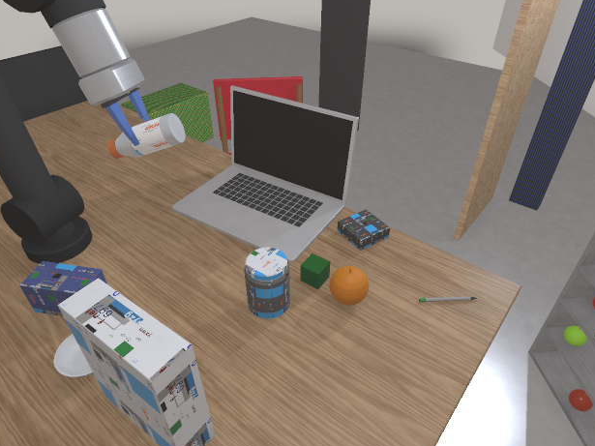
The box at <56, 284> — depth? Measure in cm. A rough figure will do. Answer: 76 cm.
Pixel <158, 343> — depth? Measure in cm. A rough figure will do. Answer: 49 cm.
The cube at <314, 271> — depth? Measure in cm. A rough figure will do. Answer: 82 cm.
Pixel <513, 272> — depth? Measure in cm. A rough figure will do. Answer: 218 cm.
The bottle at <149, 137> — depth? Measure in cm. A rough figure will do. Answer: 63 cm.
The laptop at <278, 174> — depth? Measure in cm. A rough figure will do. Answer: 112 cm.
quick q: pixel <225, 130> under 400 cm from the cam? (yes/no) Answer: Yes.
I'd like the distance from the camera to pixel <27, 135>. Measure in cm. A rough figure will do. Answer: 80 cm.
